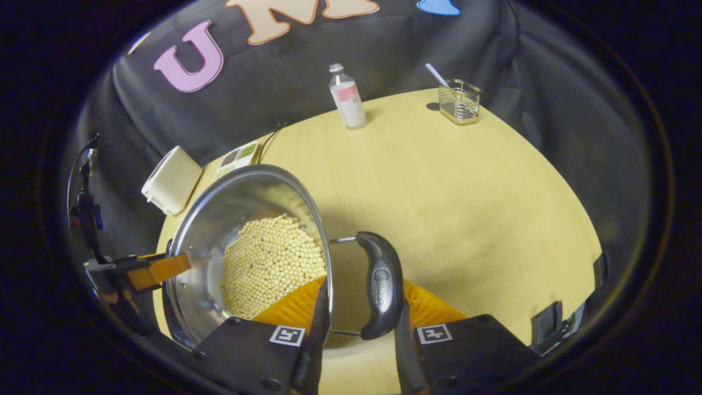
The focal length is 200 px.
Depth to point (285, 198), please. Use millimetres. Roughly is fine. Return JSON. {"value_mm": 201}
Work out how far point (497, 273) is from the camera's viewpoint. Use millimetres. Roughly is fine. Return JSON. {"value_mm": 186}
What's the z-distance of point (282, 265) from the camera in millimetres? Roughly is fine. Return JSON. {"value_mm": 189}
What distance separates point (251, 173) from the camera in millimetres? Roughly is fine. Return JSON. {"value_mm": 191}
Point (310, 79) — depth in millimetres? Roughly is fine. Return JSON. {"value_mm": 494}
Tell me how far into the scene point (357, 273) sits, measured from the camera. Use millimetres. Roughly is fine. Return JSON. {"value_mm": 244}
